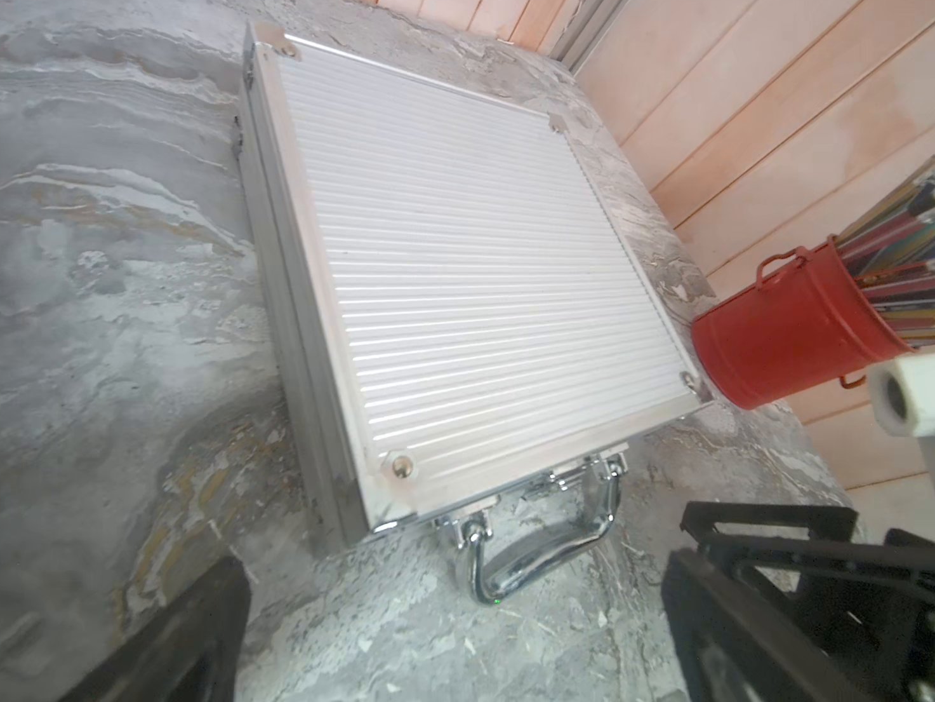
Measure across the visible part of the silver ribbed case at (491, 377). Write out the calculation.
Real span ~ 24.5 cm
Edge pixels: (427, 78), (534, 578)
Apparent span = sqrt((534 - 427)**2 + (578 - 78)**2) = 511 px
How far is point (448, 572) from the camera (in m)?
0.183
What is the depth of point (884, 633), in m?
0.147
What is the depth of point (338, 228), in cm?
15.8
